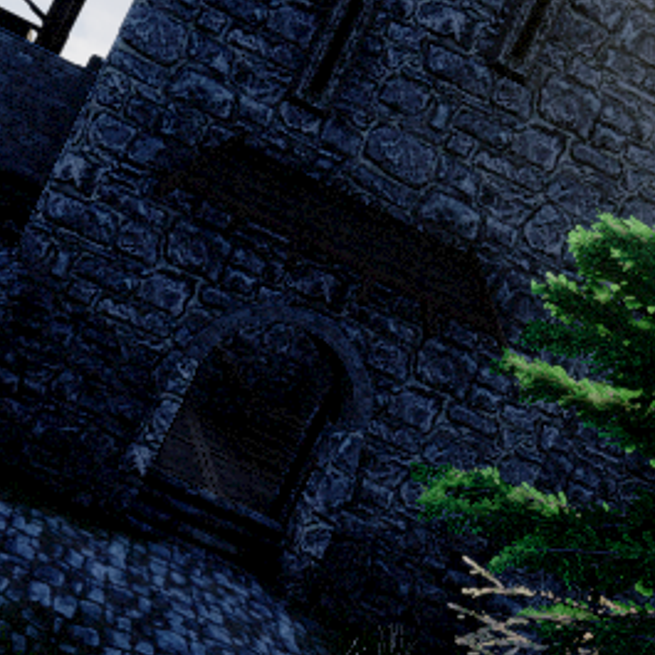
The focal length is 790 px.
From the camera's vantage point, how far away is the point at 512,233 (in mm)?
14268

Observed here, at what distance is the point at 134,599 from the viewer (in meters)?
10.3

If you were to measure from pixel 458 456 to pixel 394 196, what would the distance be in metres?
4.62

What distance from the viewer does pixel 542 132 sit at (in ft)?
46.4

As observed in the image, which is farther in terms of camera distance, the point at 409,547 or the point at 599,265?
the point at 409,547

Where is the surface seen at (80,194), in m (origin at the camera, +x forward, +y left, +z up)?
(12.31, 4.05, 2.18)

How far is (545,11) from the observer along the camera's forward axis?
13.7 meters

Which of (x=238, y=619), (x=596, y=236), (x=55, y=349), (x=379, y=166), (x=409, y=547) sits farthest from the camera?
(x=409, y=547)

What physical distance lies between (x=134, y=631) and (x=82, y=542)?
1.86 m

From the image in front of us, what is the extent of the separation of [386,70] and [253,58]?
2269mm

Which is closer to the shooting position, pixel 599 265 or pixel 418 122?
pixel 599 265

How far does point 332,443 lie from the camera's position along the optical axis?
1437 cm

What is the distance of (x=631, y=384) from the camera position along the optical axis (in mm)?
6696

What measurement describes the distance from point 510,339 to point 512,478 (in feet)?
7.93

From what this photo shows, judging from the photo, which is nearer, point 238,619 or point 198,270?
point 238,619

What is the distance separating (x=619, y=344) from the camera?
6.53 meters

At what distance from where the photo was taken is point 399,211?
13.7m

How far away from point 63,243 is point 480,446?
7960 millimetres

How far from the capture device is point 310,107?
42.6ft

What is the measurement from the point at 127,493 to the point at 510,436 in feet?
21.9

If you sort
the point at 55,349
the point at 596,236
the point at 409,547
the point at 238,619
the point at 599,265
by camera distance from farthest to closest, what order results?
the point at 409,547 → the point at 55,349 → the point at 238,619 → the point at 599,265 → the point at 596,236

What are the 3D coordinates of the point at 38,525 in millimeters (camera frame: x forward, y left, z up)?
(10579, 3962, -2684)

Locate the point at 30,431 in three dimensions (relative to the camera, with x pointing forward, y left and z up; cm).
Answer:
(1225, 476, -166)
